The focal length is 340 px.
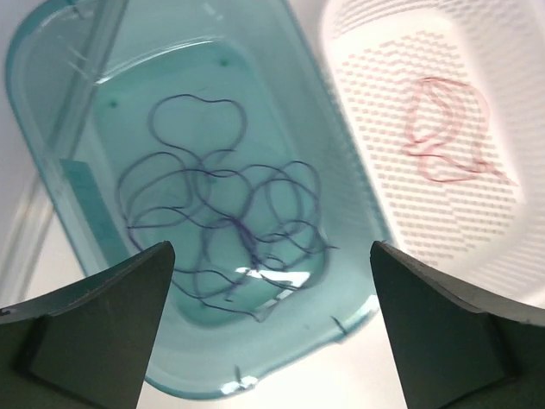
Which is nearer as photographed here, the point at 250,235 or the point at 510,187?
the point at 250,235

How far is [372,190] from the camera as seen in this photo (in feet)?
1.02

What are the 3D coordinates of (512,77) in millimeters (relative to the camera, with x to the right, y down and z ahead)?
(275, -146, 390)

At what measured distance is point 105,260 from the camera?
29.3cm

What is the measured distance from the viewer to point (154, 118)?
1.216 feet

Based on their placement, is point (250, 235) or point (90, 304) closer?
point (90, 304)

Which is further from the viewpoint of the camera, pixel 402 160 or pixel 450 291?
pixel 402 160

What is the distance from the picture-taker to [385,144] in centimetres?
40.3

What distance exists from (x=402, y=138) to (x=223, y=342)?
0.31m

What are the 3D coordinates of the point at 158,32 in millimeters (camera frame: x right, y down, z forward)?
(-123, -183, 360)

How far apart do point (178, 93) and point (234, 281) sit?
0.22 m

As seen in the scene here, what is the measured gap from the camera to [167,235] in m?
0.36

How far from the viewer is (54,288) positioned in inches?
13.66

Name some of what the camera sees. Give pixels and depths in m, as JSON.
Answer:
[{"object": "teal bin", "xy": [290, 76], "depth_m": 0.346}]

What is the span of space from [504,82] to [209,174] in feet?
1.19

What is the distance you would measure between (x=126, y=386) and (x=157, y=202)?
0.919 feet

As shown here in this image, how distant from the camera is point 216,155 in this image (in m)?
0.38

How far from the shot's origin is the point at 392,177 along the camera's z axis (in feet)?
1.32
